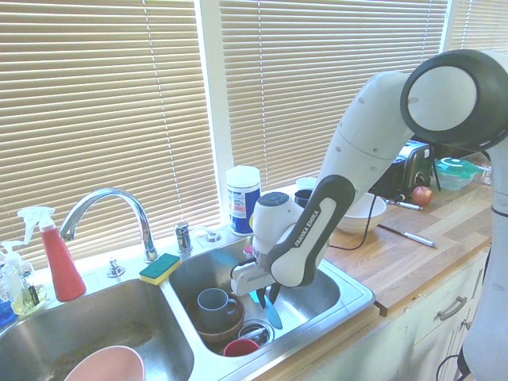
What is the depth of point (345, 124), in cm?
48.3
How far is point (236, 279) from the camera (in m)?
0.726
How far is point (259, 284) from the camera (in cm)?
76.7
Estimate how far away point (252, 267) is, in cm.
73.5
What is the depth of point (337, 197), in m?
0.492
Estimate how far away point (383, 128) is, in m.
0.446
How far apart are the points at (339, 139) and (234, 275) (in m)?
0.402
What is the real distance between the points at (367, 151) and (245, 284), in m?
0.434
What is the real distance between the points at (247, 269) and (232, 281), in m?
0.053
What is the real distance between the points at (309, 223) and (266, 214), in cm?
14.6
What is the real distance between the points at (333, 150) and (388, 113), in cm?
10.1
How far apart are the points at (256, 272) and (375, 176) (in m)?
0.374
